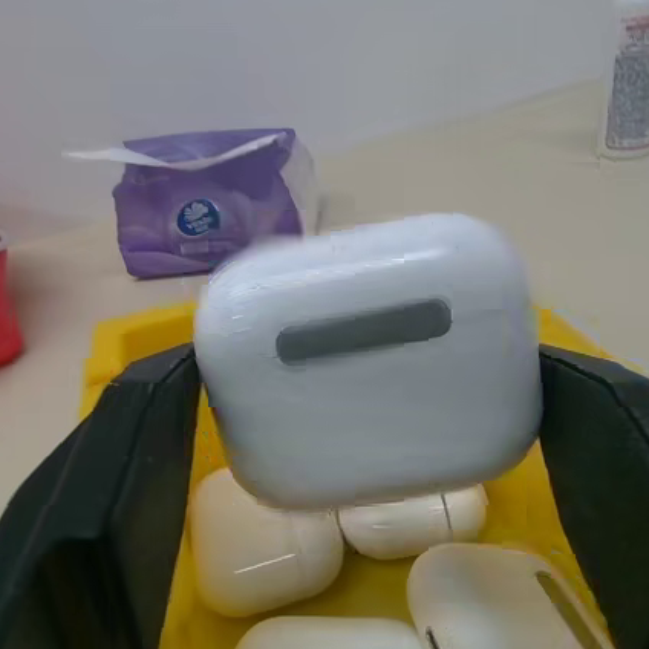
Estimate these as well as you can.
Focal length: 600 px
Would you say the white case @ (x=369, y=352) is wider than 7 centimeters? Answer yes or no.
no
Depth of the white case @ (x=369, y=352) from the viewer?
approximately 8.7 centimeters
